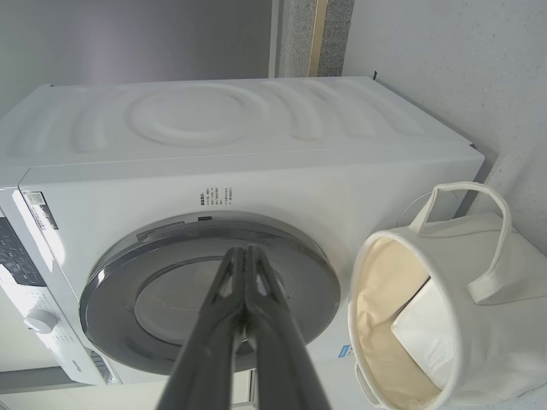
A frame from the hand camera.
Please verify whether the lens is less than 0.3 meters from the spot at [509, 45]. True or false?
False
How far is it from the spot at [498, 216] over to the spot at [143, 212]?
0.553 meters
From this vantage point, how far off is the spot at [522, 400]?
0.520 meters
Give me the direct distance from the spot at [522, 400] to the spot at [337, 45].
0.936 meters
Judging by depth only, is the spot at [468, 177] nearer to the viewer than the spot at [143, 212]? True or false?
False
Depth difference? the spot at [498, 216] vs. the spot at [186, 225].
0.082 meters
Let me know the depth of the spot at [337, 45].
0.965 meters
